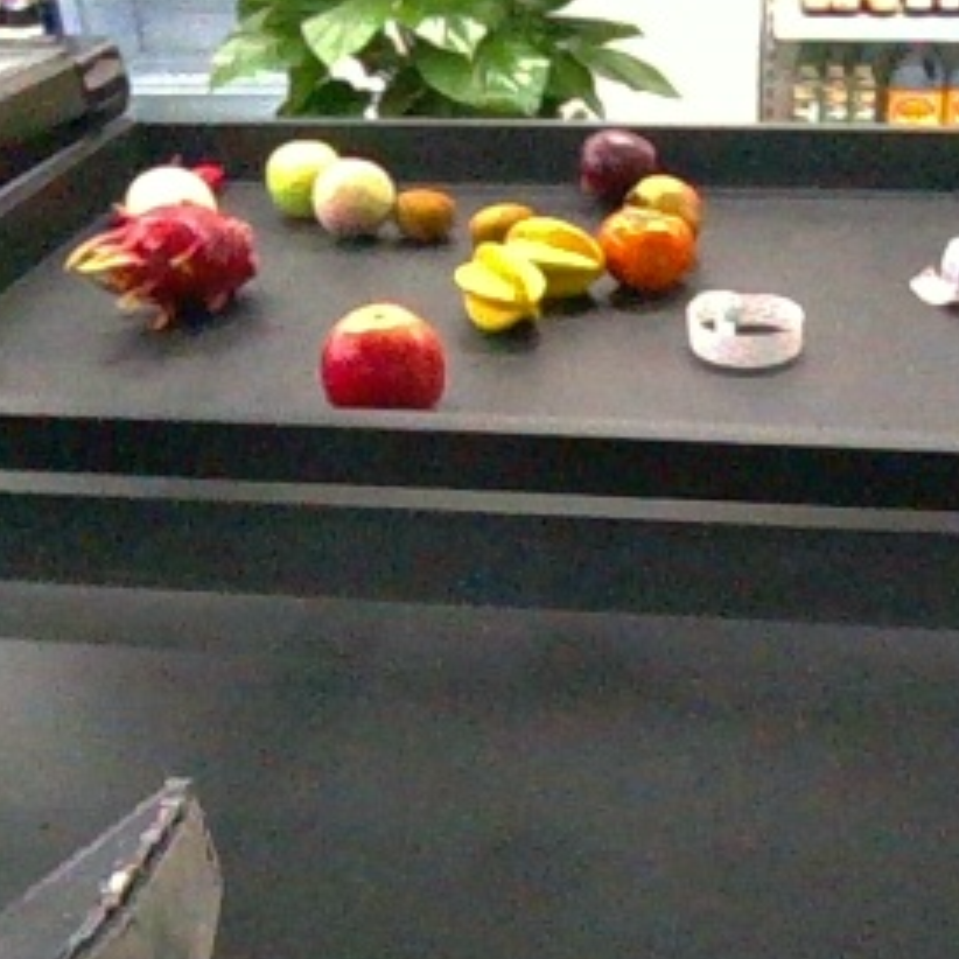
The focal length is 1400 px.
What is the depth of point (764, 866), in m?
0.669
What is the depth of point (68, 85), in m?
1.485
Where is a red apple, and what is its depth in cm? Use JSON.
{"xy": [379, 355], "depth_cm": 103.8}
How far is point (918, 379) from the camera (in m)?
1.104
